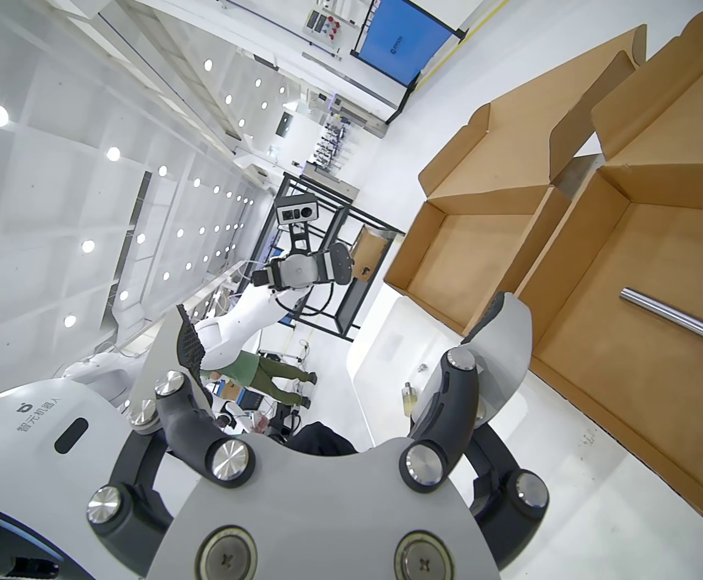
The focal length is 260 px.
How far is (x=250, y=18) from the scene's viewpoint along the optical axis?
314.3 cm

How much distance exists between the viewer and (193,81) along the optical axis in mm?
4044

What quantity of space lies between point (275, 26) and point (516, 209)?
14.456 feet

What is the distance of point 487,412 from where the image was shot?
0.073 meters

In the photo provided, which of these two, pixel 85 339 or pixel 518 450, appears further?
pixel 85 339

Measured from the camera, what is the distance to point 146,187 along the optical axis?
13.490 ft

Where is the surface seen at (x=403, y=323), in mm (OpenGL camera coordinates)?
(123, -80, -480)

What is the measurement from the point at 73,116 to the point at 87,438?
4031 millimetres

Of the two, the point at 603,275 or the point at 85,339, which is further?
the point at 85,339

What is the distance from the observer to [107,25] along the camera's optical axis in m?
2.518

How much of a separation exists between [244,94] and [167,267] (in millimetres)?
3673

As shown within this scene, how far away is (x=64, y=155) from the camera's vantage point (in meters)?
2.815

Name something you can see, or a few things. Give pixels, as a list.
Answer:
- rod [662,311]

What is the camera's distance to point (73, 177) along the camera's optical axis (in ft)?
9.858

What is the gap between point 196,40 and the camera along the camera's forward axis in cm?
365.6

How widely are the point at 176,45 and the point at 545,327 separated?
5241 mm

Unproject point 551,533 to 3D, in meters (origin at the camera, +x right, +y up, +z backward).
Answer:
(0.204, -0.237, -0.214)

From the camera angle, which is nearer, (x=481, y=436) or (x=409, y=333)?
(x=481, y=436)
